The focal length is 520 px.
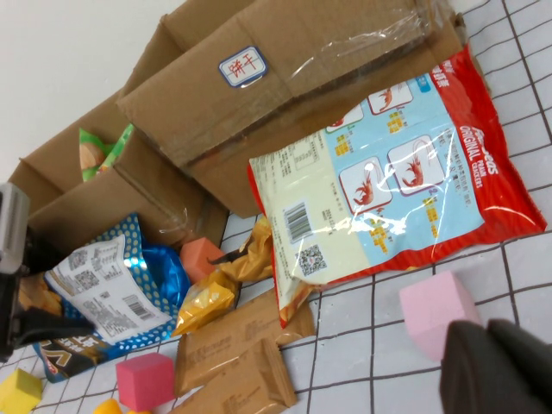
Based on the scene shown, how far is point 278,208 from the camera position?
40.3 centimetres

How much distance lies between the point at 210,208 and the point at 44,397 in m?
0.289

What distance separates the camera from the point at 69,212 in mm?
527

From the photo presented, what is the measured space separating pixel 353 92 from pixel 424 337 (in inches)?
8.68

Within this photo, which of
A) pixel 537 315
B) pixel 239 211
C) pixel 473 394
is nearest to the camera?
pixel 473 394

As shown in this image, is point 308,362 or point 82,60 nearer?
point 308,362

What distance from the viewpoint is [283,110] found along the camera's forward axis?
0.460m

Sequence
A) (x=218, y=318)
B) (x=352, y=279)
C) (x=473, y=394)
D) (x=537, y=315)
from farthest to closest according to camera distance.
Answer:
1. (x=218, y=318)
2. (x=352, y=279)
3. (x=537, y=315)
4. (x=473, y=394)

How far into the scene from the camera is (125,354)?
55.2 centimetres

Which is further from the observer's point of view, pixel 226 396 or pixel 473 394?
pixel 226 396

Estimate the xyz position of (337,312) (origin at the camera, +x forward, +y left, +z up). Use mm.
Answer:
(407, -49, -73)

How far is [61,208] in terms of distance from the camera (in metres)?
0.523

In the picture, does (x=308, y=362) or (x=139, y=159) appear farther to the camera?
(x=139, y=159)

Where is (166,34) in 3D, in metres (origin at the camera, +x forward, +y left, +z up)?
(0.578, 0.119, 0.203)

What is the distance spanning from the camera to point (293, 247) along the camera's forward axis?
38.5cm

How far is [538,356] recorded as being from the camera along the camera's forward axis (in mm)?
97

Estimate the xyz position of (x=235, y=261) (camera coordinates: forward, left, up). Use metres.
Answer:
(0.461, 0.035, -0.038)

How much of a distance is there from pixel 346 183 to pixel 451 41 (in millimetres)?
144

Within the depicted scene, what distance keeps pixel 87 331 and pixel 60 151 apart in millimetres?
319

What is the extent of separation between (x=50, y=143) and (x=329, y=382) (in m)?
0.551

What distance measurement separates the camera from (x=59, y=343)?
1.853ft

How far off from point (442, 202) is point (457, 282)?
5.7 cm

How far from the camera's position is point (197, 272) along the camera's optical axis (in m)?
0.528
